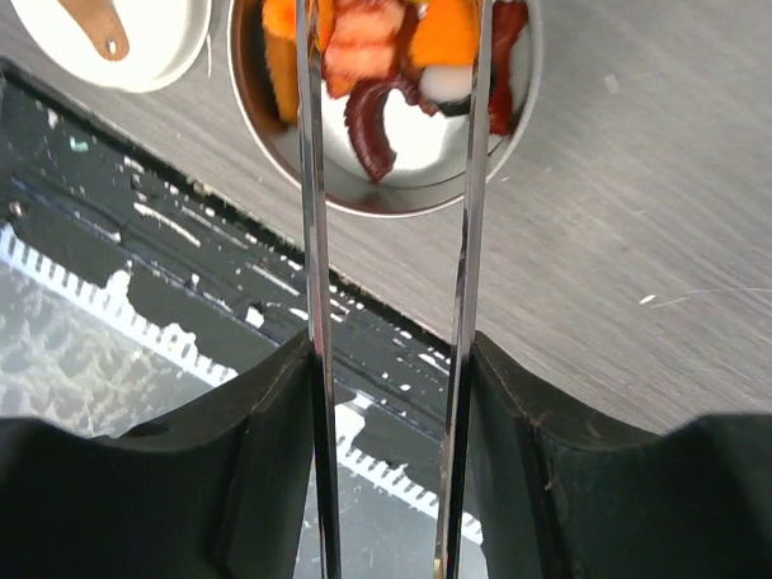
Question: Identify the one nearer the gripper fingertips: the brown strap handle or the food at (379, 48). Reply in plain English.
Answer: Between the brown strap handle and the food at (379, 48), the closer to the fingers is the food.

Question: left or right to line up w/ the white round lid? Reply in plain English.
Answer: Compared with the jaws, the white round lid is off to the left.

Question: In the approach direction, what's the distance between the fingertips and the white round lid (cm)? Reply in plain English.
Answer: In the pointing direction, the distance still to close between the jaws and the white round lid is 18.6 centimeters.

